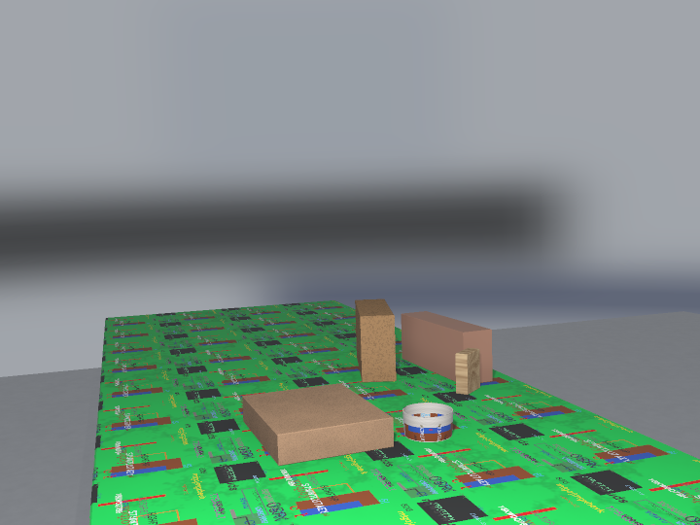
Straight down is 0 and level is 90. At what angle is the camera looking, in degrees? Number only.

85

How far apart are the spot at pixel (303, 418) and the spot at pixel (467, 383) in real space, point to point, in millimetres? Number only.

269

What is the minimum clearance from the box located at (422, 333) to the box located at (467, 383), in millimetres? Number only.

6

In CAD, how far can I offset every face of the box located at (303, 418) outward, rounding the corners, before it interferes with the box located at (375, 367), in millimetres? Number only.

122

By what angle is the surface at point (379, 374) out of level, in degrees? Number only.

90

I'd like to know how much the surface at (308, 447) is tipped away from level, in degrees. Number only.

90

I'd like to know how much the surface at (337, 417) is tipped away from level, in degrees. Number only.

0

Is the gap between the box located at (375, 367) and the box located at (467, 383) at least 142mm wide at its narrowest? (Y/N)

N

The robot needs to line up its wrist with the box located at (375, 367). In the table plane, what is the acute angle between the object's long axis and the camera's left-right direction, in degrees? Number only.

88

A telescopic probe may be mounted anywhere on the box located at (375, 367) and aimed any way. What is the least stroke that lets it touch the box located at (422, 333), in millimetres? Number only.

23

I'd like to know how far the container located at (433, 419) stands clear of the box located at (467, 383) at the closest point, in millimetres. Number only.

136

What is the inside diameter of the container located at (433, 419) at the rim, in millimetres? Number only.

52

